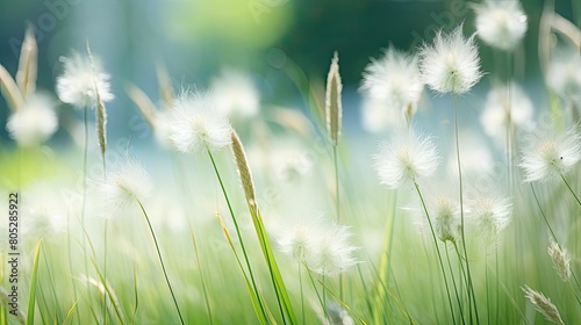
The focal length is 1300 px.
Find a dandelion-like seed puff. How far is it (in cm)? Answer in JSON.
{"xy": [394, 81], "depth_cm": 78.0}
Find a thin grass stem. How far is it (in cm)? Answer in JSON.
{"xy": [237, 231], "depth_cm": 58.0}
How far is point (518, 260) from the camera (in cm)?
75.0
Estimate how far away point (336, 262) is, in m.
0.60
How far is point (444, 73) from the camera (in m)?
0.63
